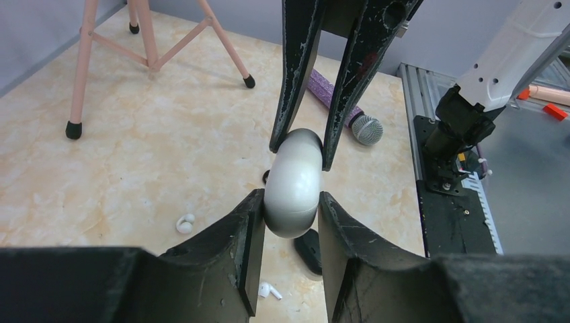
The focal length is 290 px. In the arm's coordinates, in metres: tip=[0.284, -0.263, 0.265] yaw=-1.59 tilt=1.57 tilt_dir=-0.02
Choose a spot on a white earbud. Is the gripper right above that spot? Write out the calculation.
White earbud: at (185, 222)
Spot straight below the gripper: (289, 199)
Offset right in the picture ≈ -0.107 m
Offset up in the picture ≈ 0.106 m (as if seen from straight overhead; perspective puts the point's pixel below the landing spot)
Picture right, in the arm's axes = (cos(yaw), sin(yaw)) = (cos(-1.59), sin(-1.59)) = (-0.019, -1.000)
Picture up, in the arm's axes = (-sin(yaw), cos(yaw)) = (1.000, -0.019)
Move = offset right · picture right + offset up · picture up = -0.107 · (-0.019, -1.000) + 0.106 · (1.000, -0.019) = (0.108, 0.105) m
Target = tip + move = (0.284, -0.263) + (0.108, 0.105) = (0.392, -0.158) m
Length of the move = √(0.108² + 0.105²) = 0.151 m
Lined up (within 0.02 m)? 0.151 ≥ 0.02, so no
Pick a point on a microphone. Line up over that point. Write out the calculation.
Microphone: at (365, 124)
Spot straight below the gripper: (289, 199)
Offset right in the picture ≈ 0.168 m
Offset up in the picture ≈ 0.307 m
Picture right, in the arm's axes = (cos(yaw), sin(yaw)) = (cos(-1.59), sin(-1.59)) = (-0.019, -1.000)
Picture up, in the arm's axes = (-sin(yaw), cos(yaw)) = (1.000, -0.019)
Move = offset right · picture right + offset up · picture up = 0.168 · (-0.019, -1.000) + 0.307 · (1.000, -0.019) = (0.304, -0.174) m
Target = tip + move = (0.284, -0.263) + (0.304, -0.174) = (0.588, -0.437) m
Length of the move = √(0.304² + (-0.174)²) = 0.350 m
Lined up before the move (within 0.02 m)? 0.350 ≥ 0.02, so no
